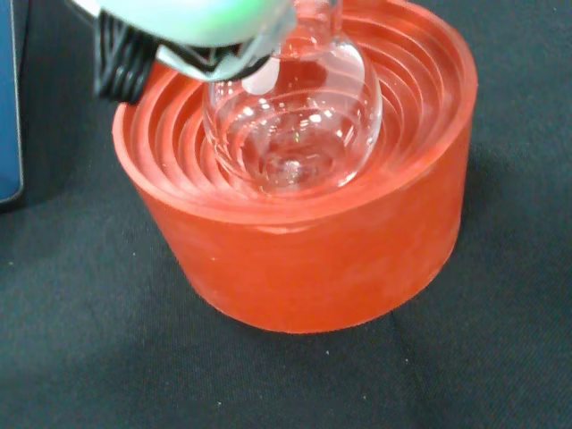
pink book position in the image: no pink book in this image
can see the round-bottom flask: true
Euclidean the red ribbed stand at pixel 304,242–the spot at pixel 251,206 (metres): 0.020
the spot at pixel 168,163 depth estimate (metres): 0.146
